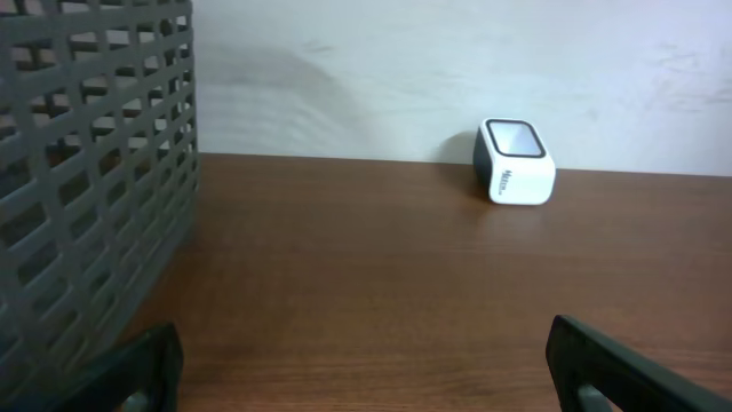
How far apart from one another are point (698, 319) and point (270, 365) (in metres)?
0.409

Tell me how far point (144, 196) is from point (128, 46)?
0.379ft

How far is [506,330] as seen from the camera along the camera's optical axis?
1.094ft

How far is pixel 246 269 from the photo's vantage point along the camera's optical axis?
14.85 inches

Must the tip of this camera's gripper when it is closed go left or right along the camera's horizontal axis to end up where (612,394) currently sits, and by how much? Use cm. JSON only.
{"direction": "right", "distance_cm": 4.7}

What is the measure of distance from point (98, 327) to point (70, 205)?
10.0 centimetres

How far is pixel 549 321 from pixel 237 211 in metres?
0.373

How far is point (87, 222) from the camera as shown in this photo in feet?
0.760

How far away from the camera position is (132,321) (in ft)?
1.004

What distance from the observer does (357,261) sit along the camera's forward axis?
1.316 ft

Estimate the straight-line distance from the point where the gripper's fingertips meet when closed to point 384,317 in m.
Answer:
0.250

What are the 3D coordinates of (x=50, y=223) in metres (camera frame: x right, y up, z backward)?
(-0.159, -0.008, -0.184)

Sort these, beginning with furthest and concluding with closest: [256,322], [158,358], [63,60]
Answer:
1. [256,322]
2. [63,60]
3. [158,358]

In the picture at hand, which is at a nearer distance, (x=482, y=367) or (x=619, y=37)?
(x=482, y=367)

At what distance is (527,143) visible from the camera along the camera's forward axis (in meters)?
0.542

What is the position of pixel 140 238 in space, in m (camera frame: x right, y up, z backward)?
(-0.181, -0.024, -0.293)

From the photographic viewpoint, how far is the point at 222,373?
0.276 meters

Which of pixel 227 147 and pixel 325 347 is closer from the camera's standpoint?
pixel 325 347

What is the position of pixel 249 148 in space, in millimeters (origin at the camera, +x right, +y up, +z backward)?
(-201, 101, -629)

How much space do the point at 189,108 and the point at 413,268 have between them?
278 millimetres

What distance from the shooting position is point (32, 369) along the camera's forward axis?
7.39 inches

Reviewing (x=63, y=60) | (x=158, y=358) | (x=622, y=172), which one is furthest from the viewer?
(x=622, y=172)

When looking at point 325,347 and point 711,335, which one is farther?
point 711,335

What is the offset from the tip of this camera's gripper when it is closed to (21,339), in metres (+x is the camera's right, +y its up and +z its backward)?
(-0.166, -0.029, -0.082)

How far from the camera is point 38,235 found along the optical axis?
0.176 meters

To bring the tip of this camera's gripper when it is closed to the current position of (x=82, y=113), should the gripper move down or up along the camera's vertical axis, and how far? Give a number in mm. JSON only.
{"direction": "up", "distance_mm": 84}

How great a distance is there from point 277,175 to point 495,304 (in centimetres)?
36.2
